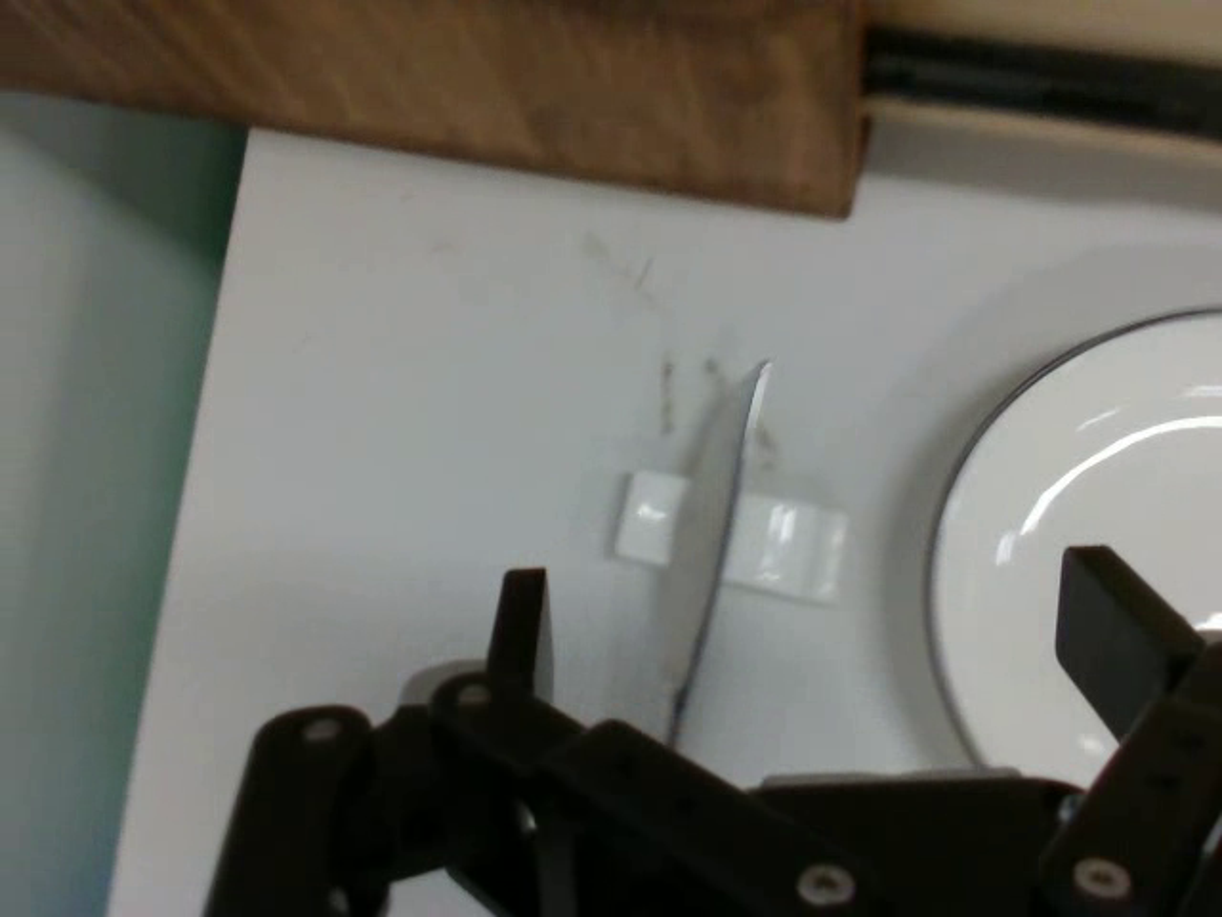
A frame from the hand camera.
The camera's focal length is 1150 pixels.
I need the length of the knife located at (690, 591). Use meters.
0.109
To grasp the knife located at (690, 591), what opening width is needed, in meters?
0.018
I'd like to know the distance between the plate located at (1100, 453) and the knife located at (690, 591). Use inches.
5.4
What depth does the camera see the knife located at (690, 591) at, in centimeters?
38.7
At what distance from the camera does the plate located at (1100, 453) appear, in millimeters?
362
